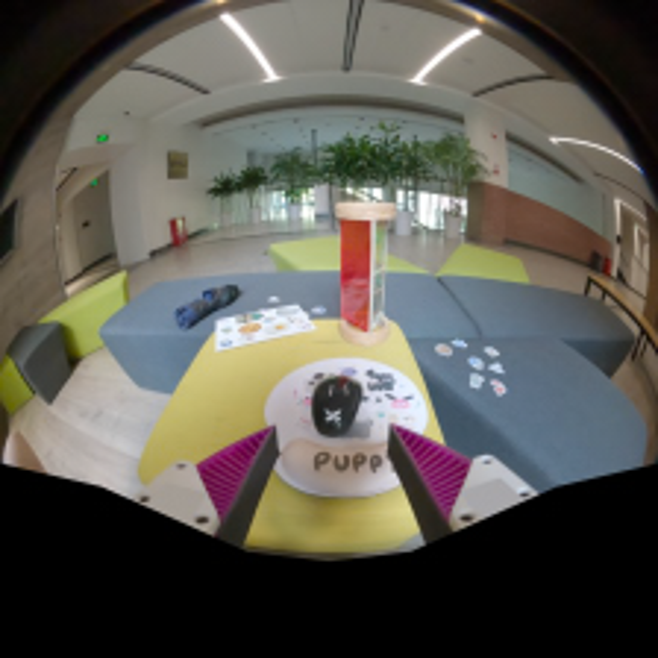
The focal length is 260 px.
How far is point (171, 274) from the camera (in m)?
2.742
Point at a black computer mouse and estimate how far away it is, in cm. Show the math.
Pixel: (333, 403)
Edge pixels: (312, 406), (356, 406)
Apparent size = 356 - 312 = 44 px
Actual size ≈ 5.4 cm
Depth = focal length × actual size / apparent size = 260 × 5.4 / 44 = 31.9 cm
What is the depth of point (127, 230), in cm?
347.1
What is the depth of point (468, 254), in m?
1.333
